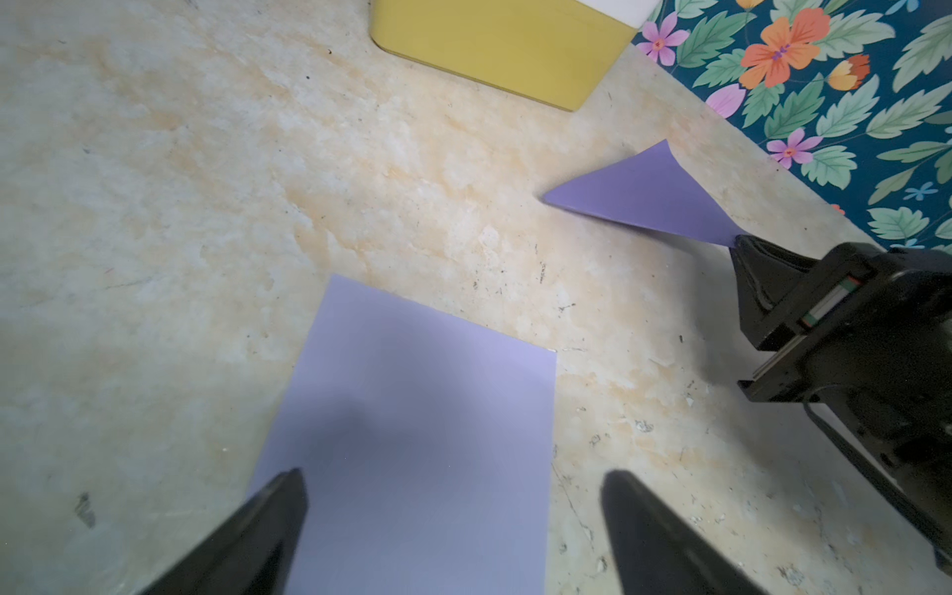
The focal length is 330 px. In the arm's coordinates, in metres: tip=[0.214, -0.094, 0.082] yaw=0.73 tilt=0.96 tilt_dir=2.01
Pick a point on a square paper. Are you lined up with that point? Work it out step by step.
Square paper: pixel (412, 438)
Where the gripper would land if it went straight down: (399, 477)
Offset right in the image ≈ 0.005 m
Offset up in the image ≈ 0.017 m
Image right, in the arm's axes = (cos(yaw), sin(yaw)) = (cos(0.73), sin(0.73)) = (0.745, 0.667)
Image up, in the arm's axes = (-sin(yaw), cos(yaw)) = (-0.667, 0.745)
Move = offset right × image right + offset up × image up = 0.005 × (0.745, 0.667) + 0.017 × (-0.667, 0.745) = (-0.008, 0.016) m
Target = tip + move = (0.214, -0.094) + (-0.008, 0.016) = (0.206, -0.078) m
Length of the move = √((-0.008)² + 0.016²) = 0.018 m
Lined up (within 0.02 m)? 0.018 < 0.02, so yes
